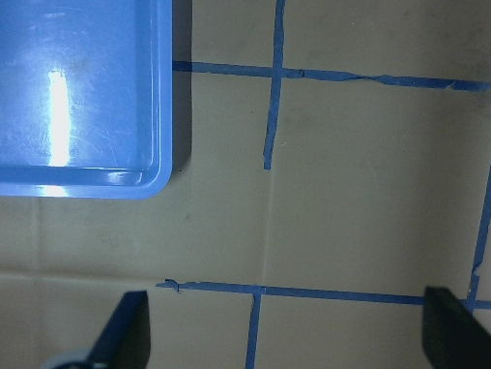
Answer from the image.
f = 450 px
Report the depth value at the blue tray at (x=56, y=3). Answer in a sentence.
The camera sees the blue tray at (x=56, y=3) at a depth of 44.8 cm.
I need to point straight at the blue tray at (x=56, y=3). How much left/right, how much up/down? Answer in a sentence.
The end effector points straight at the blue tray at (x=56, y=3) after shifting 20.6 cm to the left and 15.8 cm up.
